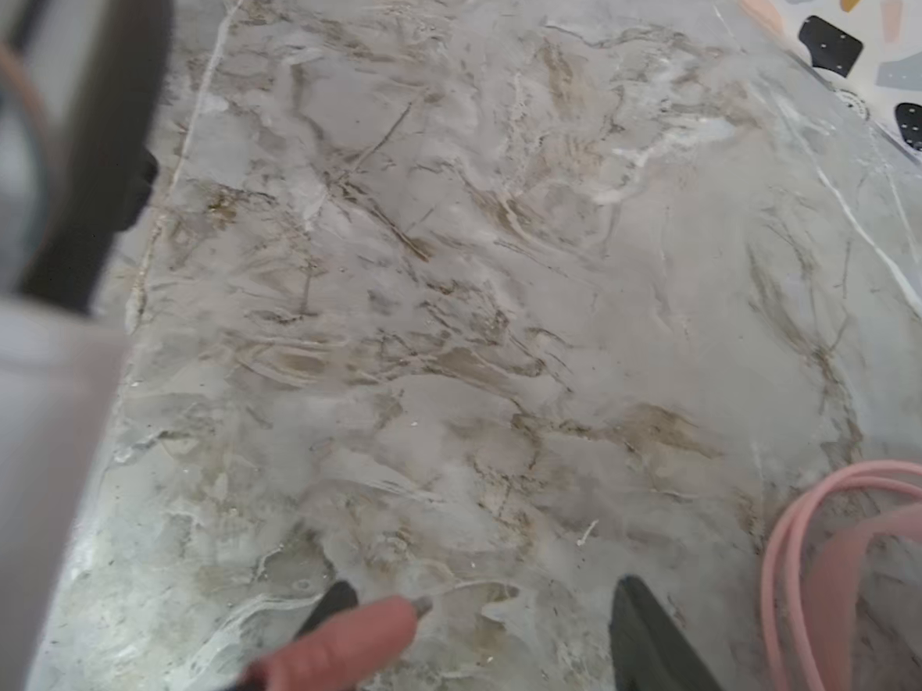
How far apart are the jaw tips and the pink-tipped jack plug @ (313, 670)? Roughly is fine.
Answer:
roughly 3 cm
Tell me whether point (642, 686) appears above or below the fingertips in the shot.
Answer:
below
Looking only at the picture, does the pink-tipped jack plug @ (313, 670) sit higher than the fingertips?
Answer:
no
